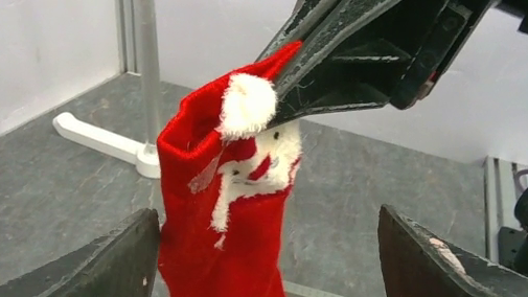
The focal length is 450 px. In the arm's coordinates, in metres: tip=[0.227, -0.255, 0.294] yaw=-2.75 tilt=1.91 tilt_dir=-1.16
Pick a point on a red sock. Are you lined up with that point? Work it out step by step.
Red sock: at (243, 196)
Going straight down, the gripper lands at: (267, 216)
Gap right in the image ≈ -0.008 m
Gap up in the image ≈ 0.006 m
Image right, in the arm's axes = (cos(yaw), sin(yaw)) = (cos(-2.75), sin(-2.75)) = (-0.924, -0.382)
Image up, in the arm's axes = (-sin(yaw), cos(yaw)) = (0.382, -0.924)
Move = gap right × image right + gap up × image up = -0.008 × (-0.924, -0.382) + 0.006 × (0.382, -0.924) = (0.010, -0.002) m
Goal = tip + move = (0.227, -0.255) + (0.010, -0.002) = (0.237, -0.257) m
Distance to move = √(0.010² + (-0.002)²) = 0.010 m
Lined up (within 0.02 m)? 0.010 < 0.02, so yes
